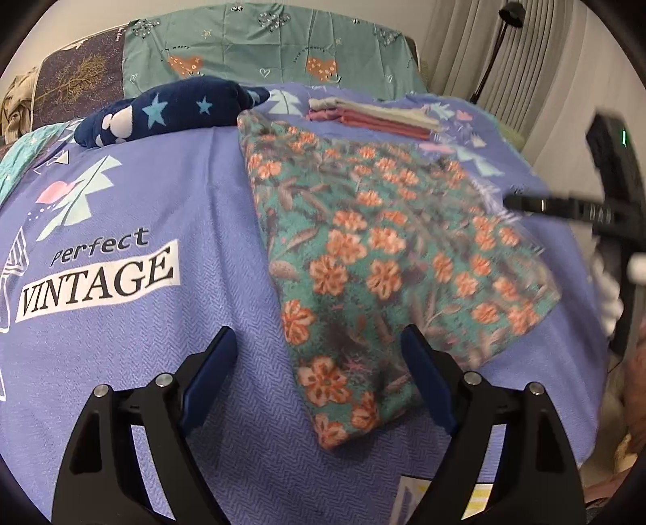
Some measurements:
**Question:** Tell me: point (x=358, y=126) or the floral garment at (x=380, y=259), which is nearer the camera? Format: JSON
**Answer:** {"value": "floral garment at (x=380, y=259)"}

**Question:** Straight-line distance, the purple bedspread at (x=170, y=194) to the floral garment at (x=380, y=259), in millimetres? Format: JSON
**Answer:** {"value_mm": 175}

**Question:** Which is closer: the purple bedspread at (x=170, y=194), point (x=172, y=269)? Format: JSON
**Answer:** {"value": "point (x=172, y=269)"}

**Question:** Please report the distance between the lens and point (x=357, y=73). (Unit: millimetres) Format: JSON
**Answer:** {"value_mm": 884}

**Question:** Are the camera and point (x=363, y=372) separated by more than 56 mm? Format: JSON
**Answer:** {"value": true}

**Question:** Which one's further back, point (x=332, y=52) or point (x=266, y=276)? Format: JSON
**Answer:** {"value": "point (x=332, y=52)"}

**Question:** Looking at this photo, what's the depth of point (x=465, y=378), in millimetres? Format: JSON
**Answer:** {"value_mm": 68}

